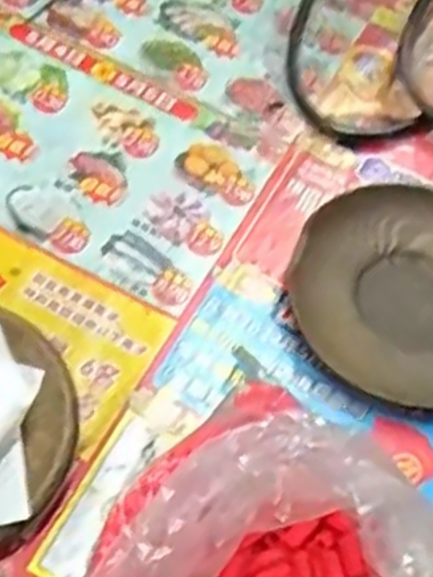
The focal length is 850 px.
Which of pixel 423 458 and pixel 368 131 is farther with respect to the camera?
pixel 368 131

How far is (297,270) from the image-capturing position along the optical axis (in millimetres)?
398

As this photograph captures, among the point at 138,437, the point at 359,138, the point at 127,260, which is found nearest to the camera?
the point at 138,437

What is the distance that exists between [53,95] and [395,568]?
0.301 m

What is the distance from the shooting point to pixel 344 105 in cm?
46.2

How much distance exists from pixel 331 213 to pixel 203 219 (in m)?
0.063

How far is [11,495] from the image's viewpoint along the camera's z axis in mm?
323

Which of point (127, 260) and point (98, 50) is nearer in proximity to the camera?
point (127, 260)

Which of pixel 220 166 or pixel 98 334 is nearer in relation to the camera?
pixel 98 334

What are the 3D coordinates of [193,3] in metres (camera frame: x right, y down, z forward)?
(-0.013, -0.163, 0.493)

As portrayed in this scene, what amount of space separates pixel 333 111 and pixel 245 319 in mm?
139

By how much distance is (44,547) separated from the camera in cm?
33.2

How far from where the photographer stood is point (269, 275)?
0.405 meters

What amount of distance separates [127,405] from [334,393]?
9.2cm

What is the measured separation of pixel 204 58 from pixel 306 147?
78mm

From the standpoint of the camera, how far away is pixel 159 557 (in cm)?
26.8

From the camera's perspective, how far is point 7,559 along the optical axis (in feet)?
1.082

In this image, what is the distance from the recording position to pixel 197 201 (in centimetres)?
42.6

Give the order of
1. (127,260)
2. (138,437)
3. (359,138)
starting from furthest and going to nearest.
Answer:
(359,138) > (127,260) > (138,437)

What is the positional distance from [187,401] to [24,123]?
6.84 inches

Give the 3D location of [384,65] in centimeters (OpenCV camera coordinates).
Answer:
(9.4, -12.5, 47.9)

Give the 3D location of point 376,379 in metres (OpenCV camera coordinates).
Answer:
(0.073, 0.041, 0.380)

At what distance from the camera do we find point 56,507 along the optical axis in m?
0.340
